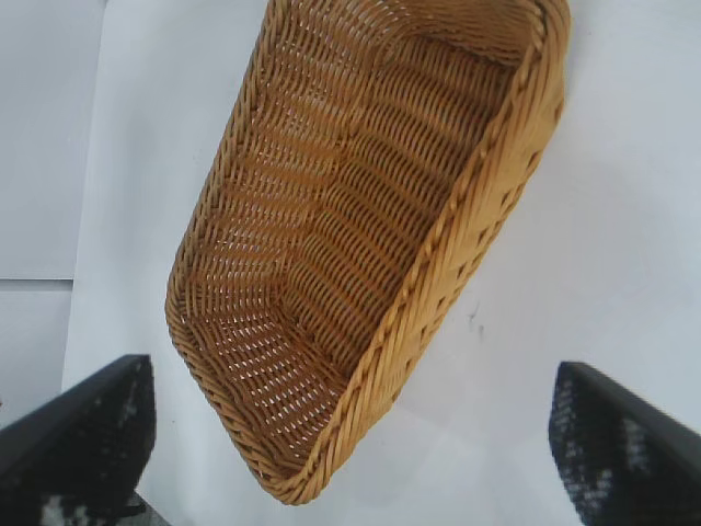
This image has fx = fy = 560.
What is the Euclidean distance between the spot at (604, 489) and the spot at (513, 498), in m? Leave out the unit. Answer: 0.209
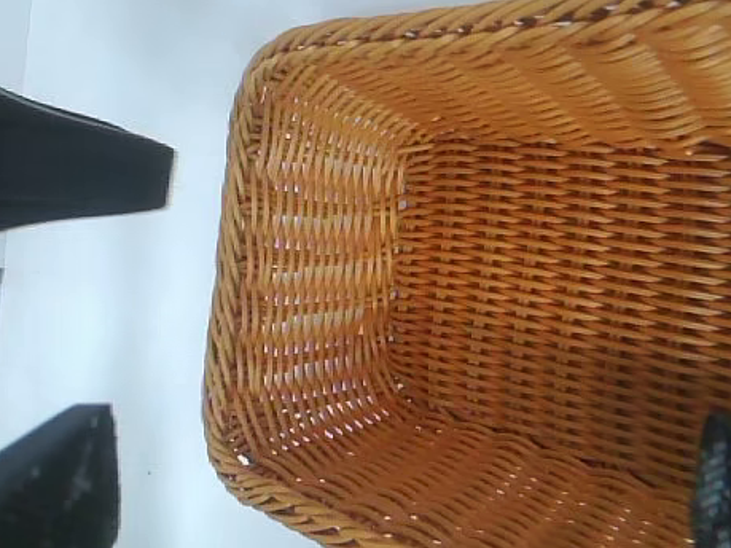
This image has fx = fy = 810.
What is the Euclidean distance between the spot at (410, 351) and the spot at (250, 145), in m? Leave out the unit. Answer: 0.116
